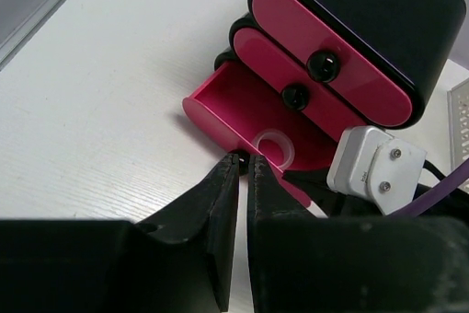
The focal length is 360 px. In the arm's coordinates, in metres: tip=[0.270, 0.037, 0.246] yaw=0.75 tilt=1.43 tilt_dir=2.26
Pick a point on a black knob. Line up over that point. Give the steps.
Black knob: pixel (324, 63)
Going straight down, the gripper lands at: (152, 257)
Gap right in the picture ≈ 0.100 m
Gap up in the picture ≈ 0.142 m
Picture right, in the arm's axes = (cos(yaw), sin(yaw)) = (cos(0.75), sin(0.75)) = (0.732, 0.682)
Picture up, in the arm's axes = (-sin(yaw), cos(yaw)) = (-0.682, 0.732)
Move = gap right × picture right + gap up × picture up = 0.100 × (0.732, 0.682) + 0.142 × (-0.682, 0.732) = (-0.024, 0.172) m
New position = tip + move = (0.270, 0.037) + (-0.024, 0.172) = (0.246, 0.209) m
Length of the move = √((-0.024)² + 0.172²) = 0.174 m
Lined up before the move (within 0.02 m)? 0.174 ≥ 0.02, so no
